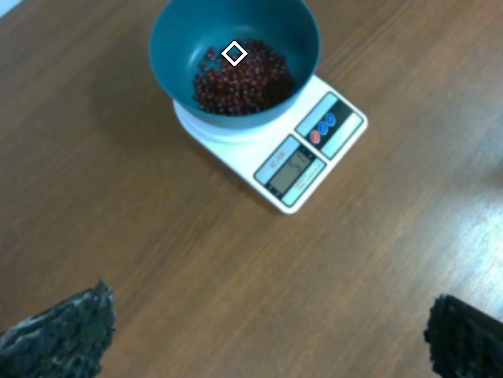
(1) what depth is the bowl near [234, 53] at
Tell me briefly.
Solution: Maybe 0.402 m.
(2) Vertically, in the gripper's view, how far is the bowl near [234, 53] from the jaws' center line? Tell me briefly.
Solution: 0.041 m up relative to the gripper axis.
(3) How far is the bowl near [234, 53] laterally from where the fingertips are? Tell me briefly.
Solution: Something like 0.050 m to the left.
